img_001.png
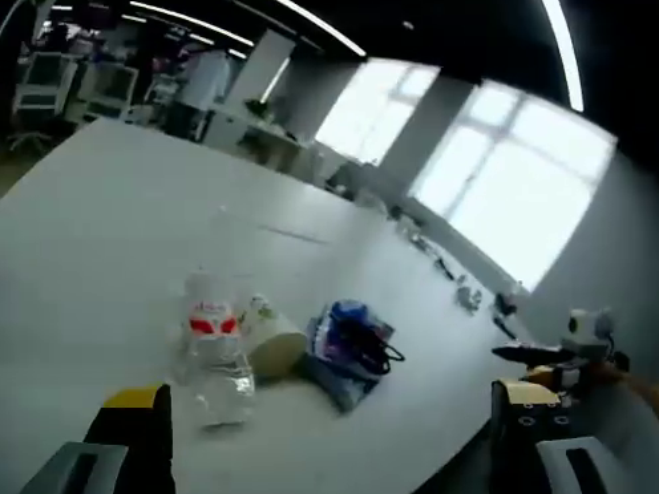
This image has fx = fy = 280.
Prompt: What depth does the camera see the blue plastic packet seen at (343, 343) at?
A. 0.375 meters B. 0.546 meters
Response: A. 0.375 meters

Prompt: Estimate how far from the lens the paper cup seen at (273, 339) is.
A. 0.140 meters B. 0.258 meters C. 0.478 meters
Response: B. 0.258 meters

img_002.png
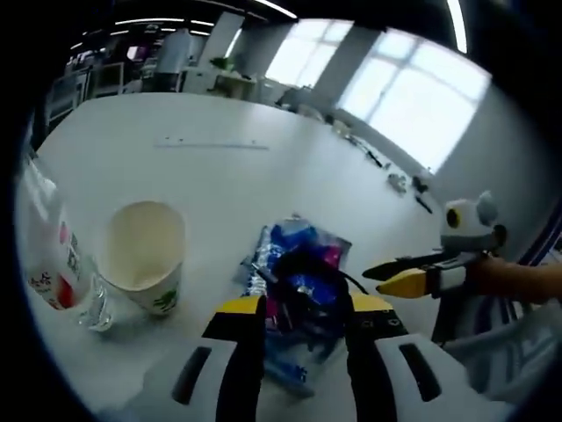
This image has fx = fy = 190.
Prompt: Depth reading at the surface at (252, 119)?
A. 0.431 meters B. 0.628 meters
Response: B. 0.628 meters

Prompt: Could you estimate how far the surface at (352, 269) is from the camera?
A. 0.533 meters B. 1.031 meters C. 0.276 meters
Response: C. 0.276 meters

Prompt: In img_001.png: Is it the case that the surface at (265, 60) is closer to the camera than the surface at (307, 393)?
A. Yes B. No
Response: B. No

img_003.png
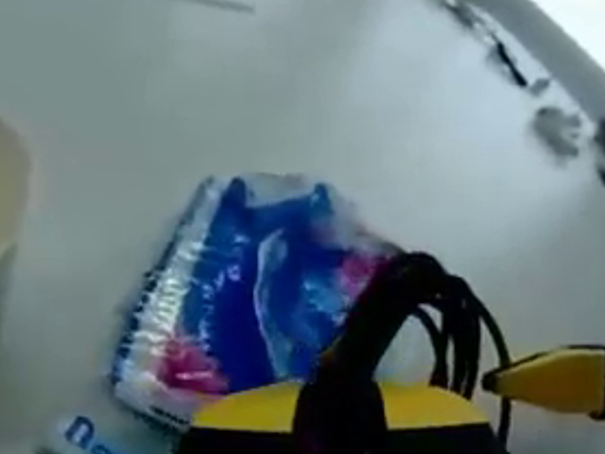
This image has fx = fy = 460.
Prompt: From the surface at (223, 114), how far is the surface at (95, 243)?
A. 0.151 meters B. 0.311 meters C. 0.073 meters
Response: A. 0.151 meters

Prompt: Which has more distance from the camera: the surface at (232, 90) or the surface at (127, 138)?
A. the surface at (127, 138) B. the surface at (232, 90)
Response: B. the surface at (232, 90)

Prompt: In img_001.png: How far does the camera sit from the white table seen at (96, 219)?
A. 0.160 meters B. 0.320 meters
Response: B. 0.320 meters

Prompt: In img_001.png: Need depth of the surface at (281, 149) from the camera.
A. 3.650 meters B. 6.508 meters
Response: A. 3.650 meters

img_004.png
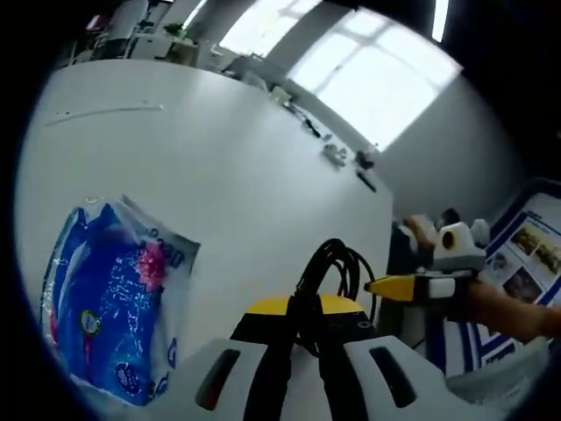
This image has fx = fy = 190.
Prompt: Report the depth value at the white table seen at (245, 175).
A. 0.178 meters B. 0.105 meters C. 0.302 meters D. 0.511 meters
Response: C. 0.302 meters

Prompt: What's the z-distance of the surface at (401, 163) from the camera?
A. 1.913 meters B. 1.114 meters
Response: A. 1.913 meters

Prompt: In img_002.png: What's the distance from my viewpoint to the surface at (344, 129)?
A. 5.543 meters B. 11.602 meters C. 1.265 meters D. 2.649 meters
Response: C. 1.265 meters

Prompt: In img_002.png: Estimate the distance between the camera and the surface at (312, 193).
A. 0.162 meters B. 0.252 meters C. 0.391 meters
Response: C. 0.391 meters

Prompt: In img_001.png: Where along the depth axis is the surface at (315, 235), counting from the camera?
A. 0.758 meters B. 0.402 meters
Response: A. 0.758 meters

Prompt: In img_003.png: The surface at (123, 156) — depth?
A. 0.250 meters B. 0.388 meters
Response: A. 0.250 meters

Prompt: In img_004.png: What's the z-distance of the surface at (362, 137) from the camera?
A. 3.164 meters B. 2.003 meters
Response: B. 2.003 meters

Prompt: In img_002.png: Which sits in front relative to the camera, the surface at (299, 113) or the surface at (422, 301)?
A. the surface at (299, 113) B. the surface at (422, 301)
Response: B. the surface at (422, 301)

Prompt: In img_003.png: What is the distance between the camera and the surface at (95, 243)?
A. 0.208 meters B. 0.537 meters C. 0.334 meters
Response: A. 0.208 meters

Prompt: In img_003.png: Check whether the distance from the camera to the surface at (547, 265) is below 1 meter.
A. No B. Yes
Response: B. Yes

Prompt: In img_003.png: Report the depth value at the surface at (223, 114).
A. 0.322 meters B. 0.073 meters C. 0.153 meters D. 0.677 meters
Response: A. 0.322 meters

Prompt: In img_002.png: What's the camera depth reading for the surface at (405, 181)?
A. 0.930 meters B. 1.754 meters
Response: A. 0.930 meters

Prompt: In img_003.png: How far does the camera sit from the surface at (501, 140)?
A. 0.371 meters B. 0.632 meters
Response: B. 0.632 meters

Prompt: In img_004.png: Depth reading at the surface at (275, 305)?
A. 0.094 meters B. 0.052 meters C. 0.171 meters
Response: A. 0.094 meters

